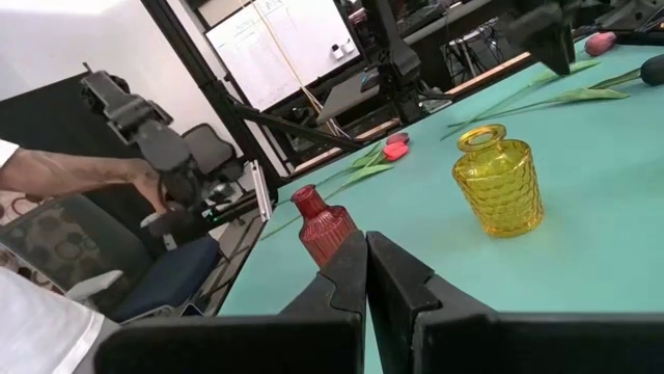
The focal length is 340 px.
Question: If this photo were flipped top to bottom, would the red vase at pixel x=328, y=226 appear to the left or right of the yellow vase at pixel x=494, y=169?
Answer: left

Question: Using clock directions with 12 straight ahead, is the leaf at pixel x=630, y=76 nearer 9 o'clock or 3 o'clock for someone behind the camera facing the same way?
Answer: 3 o'clock

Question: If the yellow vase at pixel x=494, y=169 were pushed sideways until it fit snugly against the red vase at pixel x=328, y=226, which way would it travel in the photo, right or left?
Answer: left

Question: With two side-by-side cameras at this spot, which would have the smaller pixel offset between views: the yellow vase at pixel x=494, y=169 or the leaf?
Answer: the leaf

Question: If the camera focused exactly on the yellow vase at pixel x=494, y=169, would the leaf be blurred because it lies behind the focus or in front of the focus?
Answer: behind the focus

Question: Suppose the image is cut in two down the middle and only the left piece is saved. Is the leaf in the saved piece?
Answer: no

